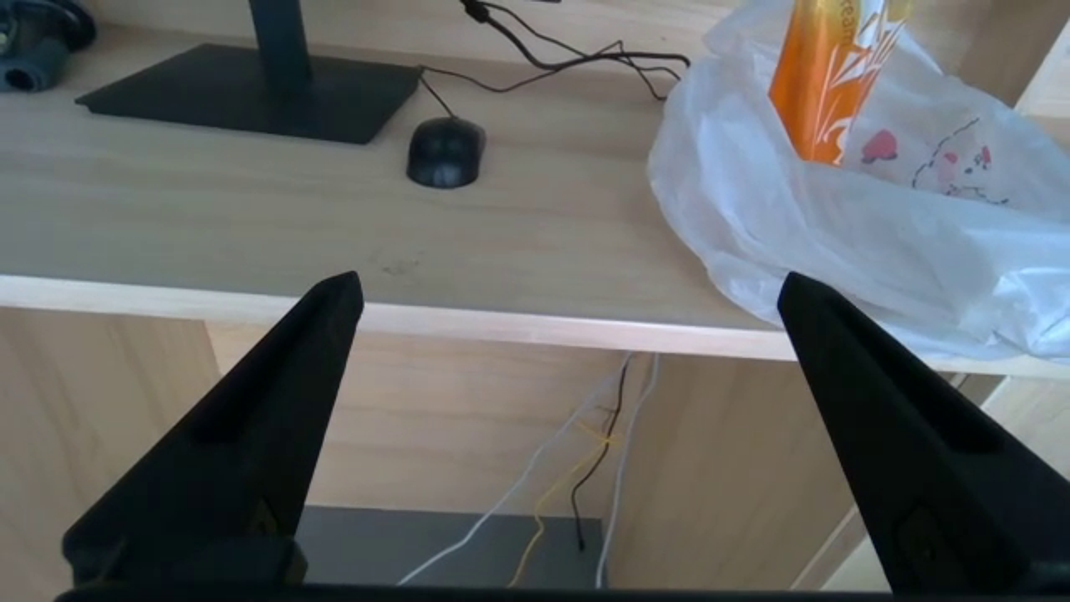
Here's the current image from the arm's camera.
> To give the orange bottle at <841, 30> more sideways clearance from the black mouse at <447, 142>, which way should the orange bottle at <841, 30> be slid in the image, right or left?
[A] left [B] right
[B]
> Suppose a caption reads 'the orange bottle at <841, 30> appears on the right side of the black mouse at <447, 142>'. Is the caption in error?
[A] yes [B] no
[B]
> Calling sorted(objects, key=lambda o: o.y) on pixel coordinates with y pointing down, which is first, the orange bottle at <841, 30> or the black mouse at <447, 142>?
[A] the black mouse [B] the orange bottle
[B]
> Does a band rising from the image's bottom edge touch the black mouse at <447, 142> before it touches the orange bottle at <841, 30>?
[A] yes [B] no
[A]
